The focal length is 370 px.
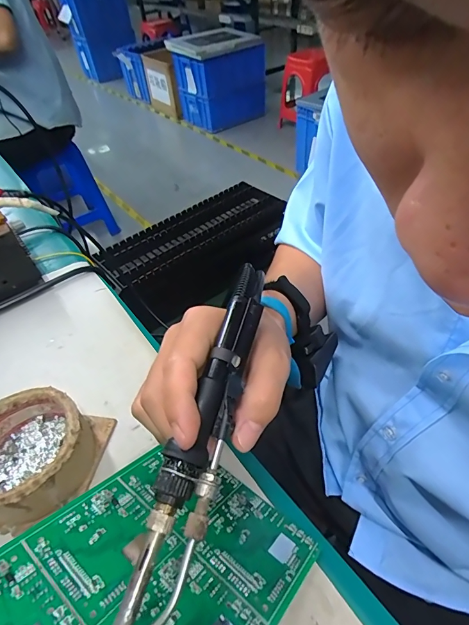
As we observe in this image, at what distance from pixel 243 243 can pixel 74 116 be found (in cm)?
117.0

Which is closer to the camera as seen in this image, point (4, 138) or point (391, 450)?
point (391, 450)

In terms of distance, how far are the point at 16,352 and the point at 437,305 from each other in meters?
0.376

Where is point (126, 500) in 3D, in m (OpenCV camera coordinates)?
(-0.067, 0.117, 0.233)

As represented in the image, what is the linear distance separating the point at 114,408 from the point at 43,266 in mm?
241

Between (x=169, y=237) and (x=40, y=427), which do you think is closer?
(x=40, y=427)

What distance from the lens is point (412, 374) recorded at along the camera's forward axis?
32.3cm

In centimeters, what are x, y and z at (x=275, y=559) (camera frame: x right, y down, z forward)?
(2.4, 14.4, 21.7)

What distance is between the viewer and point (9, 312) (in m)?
0.405

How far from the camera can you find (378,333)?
1.104 feet

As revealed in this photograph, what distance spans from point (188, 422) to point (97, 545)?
91mm

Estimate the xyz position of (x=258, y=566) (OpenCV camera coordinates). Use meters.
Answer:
(0.014, 0.145, 0.212)

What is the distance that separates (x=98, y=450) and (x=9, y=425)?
7.4cm

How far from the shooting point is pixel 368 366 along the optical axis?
1.229 ft

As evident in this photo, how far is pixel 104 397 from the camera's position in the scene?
1.072ft

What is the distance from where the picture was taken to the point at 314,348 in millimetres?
336

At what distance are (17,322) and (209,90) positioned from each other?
8.514 ft

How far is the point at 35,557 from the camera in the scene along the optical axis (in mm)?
195

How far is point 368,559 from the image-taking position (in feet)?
1.237

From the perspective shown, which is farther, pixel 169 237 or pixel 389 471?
pixel 169 237

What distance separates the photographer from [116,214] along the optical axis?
1770 mm

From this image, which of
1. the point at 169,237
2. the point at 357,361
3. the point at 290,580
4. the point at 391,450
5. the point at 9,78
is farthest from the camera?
the point at 9,78

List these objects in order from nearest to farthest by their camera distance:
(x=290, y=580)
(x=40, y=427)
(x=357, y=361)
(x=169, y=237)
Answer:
(x=290, y=580), (x=40, y=427), (x=357, y=361), (x=169, y=237)
